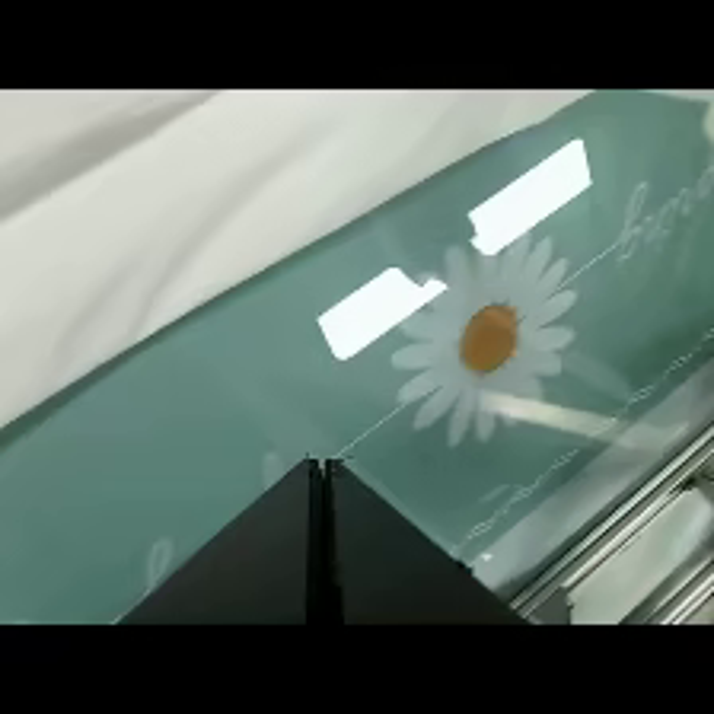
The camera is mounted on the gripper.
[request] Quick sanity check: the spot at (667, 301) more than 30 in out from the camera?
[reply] No.
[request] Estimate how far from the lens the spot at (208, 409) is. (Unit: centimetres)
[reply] 31.6 cm.
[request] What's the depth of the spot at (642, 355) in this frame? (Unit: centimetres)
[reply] 45.8 cm.
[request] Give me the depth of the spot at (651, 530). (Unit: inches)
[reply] 21.2 in.
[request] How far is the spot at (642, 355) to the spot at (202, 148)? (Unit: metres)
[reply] 0.308 m.
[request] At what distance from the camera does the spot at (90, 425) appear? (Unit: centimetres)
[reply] 29.2 cm.
